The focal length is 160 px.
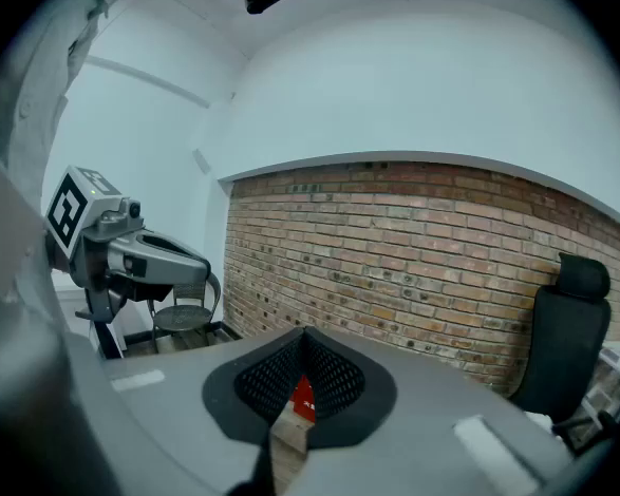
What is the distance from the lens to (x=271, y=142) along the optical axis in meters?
0.867

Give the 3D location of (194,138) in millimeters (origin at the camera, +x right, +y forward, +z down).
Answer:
(-962, 1008, -928)

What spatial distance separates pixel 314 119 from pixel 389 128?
15.82 inches

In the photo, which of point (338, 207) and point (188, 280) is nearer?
point (188, 280)

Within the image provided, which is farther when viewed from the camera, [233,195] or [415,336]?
[233,195]

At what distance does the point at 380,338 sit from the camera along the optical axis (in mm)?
697

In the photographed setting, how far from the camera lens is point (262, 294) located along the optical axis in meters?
1.105

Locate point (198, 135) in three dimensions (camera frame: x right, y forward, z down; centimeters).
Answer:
(-94.6, 102.1, -96.6)

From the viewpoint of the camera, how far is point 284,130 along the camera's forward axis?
2.695 feet

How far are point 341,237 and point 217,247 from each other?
1120 mm

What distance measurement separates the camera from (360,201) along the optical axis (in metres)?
0.763

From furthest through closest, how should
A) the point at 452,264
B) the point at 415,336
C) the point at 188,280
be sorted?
the point at 415,336, the point at 452,264, the point at 188,280

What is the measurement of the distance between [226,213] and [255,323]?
3.257 feet

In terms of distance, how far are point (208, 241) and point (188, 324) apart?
709 mm

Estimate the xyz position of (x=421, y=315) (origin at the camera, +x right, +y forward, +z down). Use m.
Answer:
(0.510, 0.609, 0.302)

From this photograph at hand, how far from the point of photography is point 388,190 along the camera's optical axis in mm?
694

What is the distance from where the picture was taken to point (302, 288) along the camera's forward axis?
930 millimetres

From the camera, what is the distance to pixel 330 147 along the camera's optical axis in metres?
0.682

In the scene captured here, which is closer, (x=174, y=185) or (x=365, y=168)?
(x=365, y=168)

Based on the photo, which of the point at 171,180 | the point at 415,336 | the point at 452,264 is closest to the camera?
the point at 452,264

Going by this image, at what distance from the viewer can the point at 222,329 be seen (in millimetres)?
1394

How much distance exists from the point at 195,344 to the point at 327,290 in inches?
50.61

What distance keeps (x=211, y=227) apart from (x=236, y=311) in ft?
2.562
